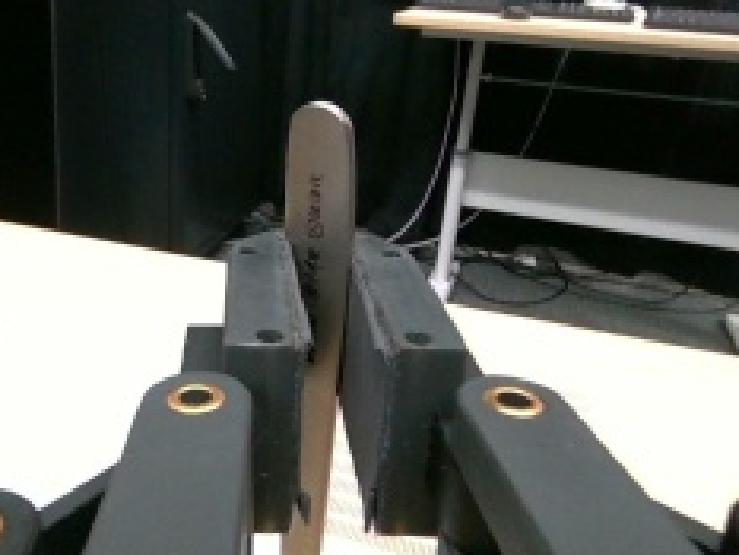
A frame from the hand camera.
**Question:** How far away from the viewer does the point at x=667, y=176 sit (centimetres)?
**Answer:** In camera coordinates, the point at x=667, y=176 has a depth of 182.6 centimetres.

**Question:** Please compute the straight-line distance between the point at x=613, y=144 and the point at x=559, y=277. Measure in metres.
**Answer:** Measured point to point, the point at x=613, y=144 and the point at x=559, y=277 are 0.396 metres apart.

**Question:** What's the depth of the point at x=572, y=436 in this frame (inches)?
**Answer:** Seen from the camera, the point at x=572, y=436 lies at a depth of 2.7 inches.

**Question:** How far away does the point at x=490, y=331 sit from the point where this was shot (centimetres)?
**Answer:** From where the picture was taken, the point at x=490, y=331 is about 46.6 centimetres away.

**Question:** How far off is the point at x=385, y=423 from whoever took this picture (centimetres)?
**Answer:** The point at x=385, y=423 is at a depth of 8.2 centimetres.

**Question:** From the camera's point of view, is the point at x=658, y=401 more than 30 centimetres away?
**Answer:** Yes.

